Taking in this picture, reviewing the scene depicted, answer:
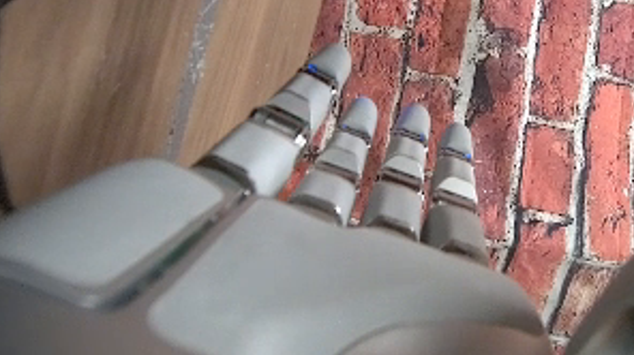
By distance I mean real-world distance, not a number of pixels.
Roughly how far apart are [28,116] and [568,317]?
501 mm

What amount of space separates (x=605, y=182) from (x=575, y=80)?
0.108 metres

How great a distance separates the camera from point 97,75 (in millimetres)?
201

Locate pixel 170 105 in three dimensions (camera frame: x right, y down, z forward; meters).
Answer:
(-0.067, -0.034, 0.261)

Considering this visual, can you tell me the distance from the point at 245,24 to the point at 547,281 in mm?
374

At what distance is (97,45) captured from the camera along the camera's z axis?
0.637 ft

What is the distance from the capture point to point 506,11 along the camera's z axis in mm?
459

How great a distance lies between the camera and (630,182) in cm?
45.0

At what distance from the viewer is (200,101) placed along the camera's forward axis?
0.962 feet

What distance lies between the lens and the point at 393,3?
48.2 cm

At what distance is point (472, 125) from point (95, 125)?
35.4 centimetres

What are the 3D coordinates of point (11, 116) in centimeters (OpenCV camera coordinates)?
(-8.5, -1.8, 17.1)

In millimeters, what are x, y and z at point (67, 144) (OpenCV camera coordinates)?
(-83, -13, 199)

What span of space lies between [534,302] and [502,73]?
0.758ft

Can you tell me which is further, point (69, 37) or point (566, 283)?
point (566, 283)

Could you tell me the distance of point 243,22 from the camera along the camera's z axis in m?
0.315

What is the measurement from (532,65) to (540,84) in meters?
0.021

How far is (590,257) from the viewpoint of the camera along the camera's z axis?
0.449 meters

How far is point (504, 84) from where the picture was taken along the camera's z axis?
1.518 feet
